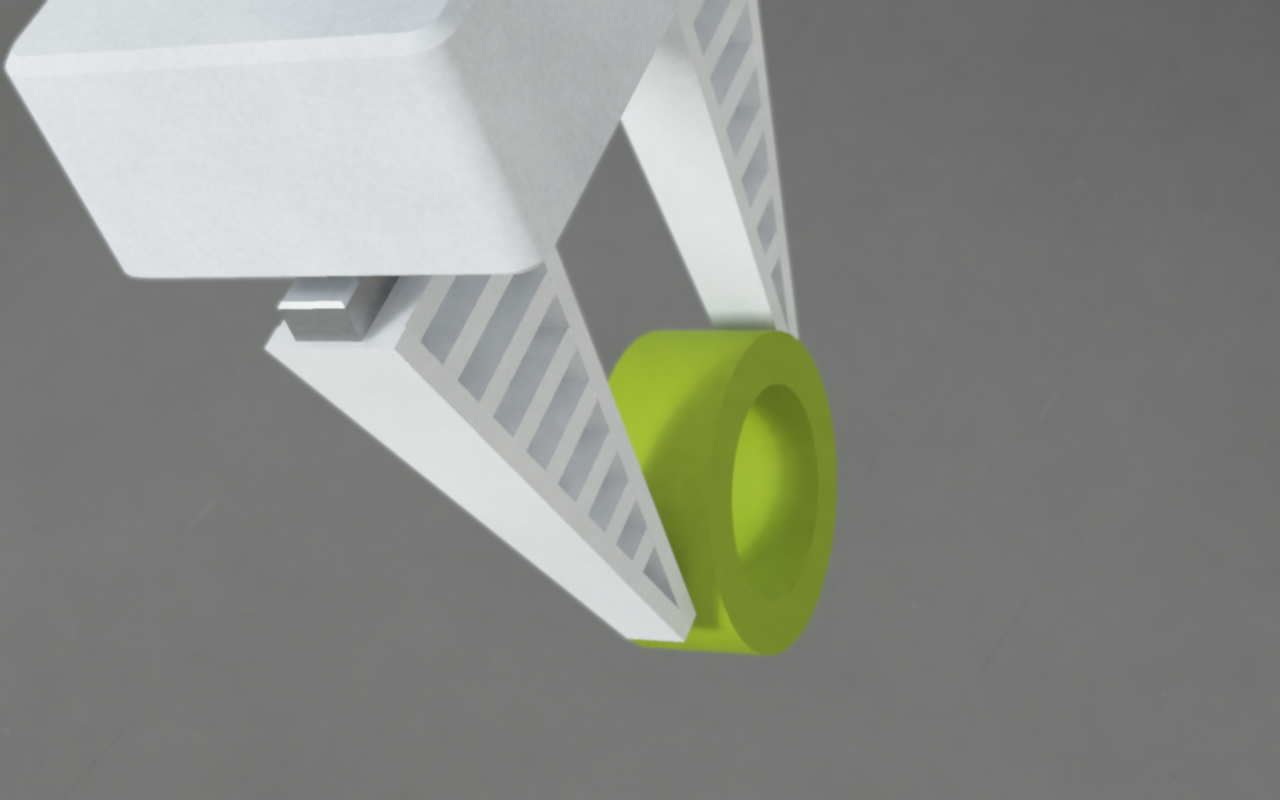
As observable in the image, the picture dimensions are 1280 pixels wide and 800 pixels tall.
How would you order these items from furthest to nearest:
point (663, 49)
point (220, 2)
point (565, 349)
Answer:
point (663, 49) → point (565, 349) → point (220, 2)

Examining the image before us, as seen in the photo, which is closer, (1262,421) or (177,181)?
(177,181)

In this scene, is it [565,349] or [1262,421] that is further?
[1262,421]

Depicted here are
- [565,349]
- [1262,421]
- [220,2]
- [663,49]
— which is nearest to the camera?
[220,2]

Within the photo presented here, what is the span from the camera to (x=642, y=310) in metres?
0.652

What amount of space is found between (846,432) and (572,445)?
0.327 metres

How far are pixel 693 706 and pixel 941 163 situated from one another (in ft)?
0.617

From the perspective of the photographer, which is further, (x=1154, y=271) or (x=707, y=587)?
(x=1154, y=271)

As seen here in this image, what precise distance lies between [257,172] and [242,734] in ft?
1.103

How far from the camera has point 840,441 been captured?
627 mm

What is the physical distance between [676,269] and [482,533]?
3.89 inches

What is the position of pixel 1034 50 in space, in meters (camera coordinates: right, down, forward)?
(0.115, -0.102, 0.712)

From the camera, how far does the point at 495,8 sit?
0.805 feet

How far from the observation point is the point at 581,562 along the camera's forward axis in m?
0.320

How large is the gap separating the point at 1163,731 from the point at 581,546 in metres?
0.301

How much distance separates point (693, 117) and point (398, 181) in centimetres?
9.8

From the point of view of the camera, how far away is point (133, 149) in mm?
262

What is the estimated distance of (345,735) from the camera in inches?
22.60

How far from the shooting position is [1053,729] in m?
0.578

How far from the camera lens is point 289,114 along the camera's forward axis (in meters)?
0.250

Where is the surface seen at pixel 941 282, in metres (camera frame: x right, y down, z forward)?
(0.081, -0.032, 0.659)

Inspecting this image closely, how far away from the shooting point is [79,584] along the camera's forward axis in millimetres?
598

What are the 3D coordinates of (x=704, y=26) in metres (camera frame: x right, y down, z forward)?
(0.009, -0.053, 0.345)
